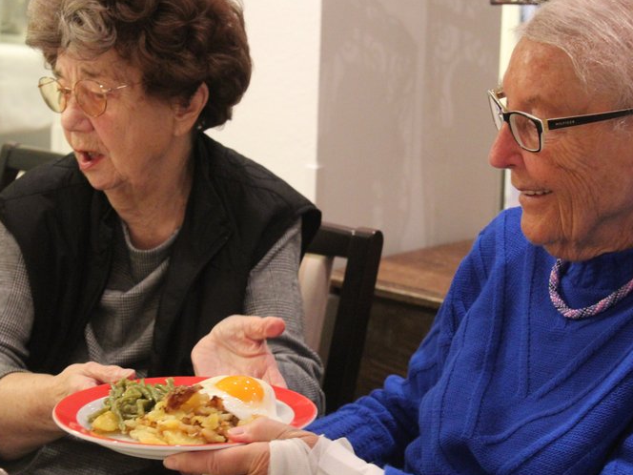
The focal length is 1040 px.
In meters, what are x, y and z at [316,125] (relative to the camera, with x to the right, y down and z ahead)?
(0.00, -0.29, 2.73)

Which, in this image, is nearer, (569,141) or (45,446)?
(569,141)

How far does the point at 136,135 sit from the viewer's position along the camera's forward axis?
5.92ft

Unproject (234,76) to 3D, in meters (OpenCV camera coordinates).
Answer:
(-0.15, -0.29, 1.90)

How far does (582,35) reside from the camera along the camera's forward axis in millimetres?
1304

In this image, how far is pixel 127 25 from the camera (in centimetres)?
175

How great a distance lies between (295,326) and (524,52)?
0.68 m

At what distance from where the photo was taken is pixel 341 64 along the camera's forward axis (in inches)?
109

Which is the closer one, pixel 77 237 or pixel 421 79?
pixel 77 237

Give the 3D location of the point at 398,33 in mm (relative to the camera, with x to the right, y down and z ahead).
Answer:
(231, -570, 2925)

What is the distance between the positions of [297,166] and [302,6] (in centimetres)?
42

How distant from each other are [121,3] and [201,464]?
84cm

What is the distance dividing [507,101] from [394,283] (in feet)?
4.40

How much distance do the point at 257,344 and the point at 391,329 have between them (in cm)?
106

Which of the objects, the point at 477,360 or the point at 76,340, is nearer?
the point at 477,360

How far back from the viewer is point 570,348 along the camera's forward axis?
4.58 ft

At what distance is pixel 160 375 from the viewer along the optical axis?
6.04ft

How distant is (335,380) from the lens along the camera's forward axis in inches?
75.3

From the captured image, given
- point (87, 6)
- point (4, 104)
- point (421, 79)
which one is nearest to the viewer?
point (87, 6)

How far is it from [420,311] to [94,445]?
1067 mm

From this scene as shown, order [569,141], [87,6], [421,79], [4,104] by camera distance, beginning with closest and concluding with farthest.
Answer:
[569,141] → [87,6] → [421,79] → [4,104]

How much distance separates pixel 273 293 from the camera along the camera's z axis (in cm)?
183

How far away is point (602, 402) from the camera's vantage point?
129 cm
